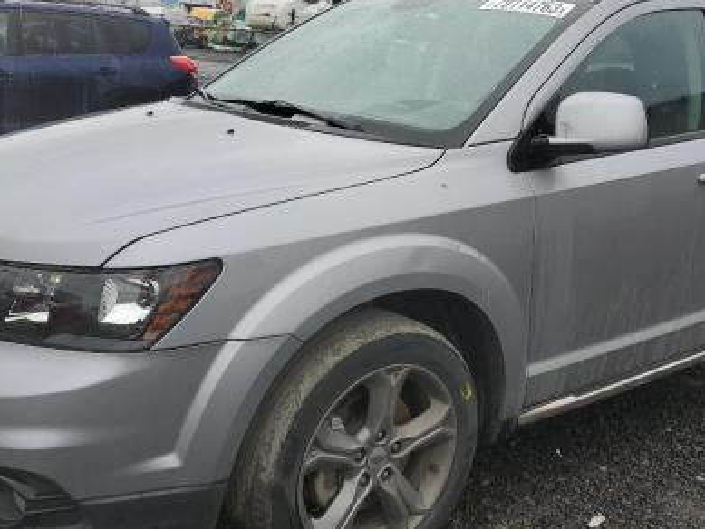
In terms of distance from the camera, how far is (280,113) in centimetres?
331

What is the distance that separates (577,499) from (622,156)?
1192mm

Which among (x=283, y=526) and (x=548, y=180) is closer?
(x=283, y=526)

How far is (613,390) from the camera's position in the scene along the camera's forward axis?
133 inches

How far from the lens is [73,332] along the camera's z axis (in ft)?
7.43

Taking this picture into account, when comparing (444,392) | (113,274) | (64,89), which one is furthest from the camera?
(64,89)

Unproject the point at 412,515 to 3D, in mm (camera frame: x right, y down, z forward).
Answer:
(176, 735, 2832)

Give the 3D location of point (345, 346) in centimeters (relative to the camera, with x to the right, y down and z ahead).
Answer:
(-2, 22, 254)

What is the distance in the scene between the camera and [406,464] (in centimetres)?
288

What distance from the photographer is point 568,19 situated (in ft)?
10.5

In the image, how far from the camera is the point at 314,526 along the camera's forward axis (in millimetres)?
2619

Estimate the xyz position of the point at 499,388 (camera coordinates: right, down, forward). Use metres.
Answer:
(0.46, 0.39, 2.99)

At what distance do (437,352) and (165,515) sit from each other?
86 cm

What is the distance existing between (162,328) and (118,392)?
172 mm

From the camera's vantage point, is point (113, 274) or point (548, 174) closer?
point (113, 274)

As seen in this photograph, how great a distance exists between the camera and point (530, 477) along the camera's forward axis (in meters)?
3.50

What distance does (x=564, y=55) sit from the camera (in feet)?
10.1

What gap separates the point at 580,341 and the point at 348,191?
1069mm

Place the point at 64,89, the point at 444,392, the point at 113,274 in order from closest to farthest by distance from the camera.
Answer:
the point at 113,274 → the point at 444,392 → the point at 64,89

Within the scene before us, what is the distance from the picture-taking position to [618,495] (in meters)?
3.39

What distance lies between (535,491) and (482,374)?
25.5 inches

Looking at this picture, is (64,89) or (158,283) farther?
(64,89)

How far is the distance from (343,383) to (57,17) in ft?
26.6
